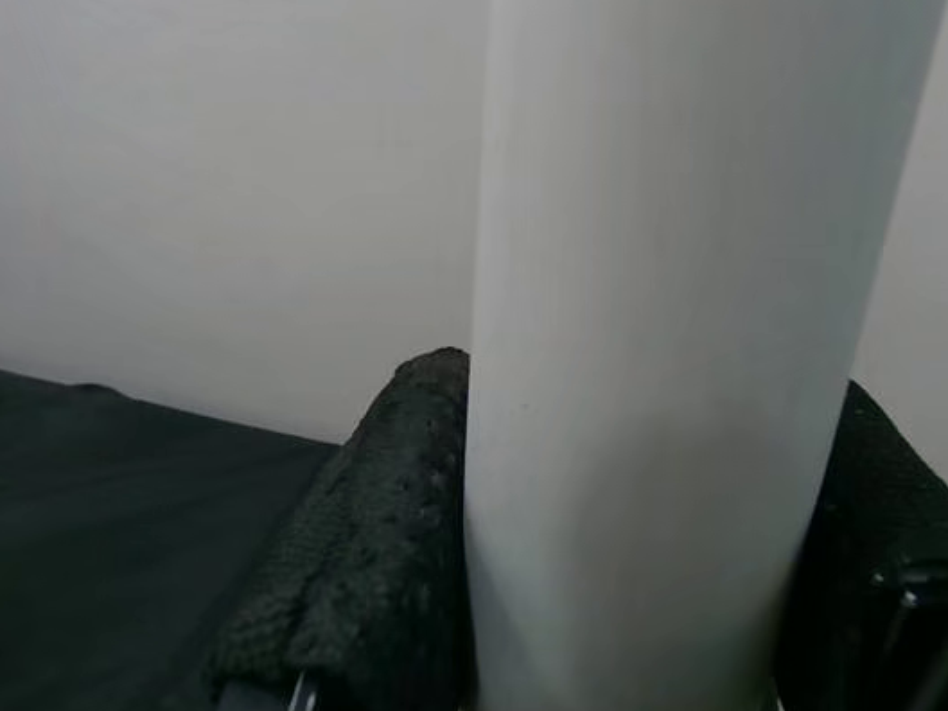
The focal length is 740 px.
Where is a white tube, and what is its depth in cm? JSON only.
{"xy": [711, 38], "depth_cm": 5.3}
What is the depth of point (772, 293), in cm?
5.5
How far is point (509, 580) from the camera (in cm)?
6.4
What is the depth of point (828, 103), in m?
0.054
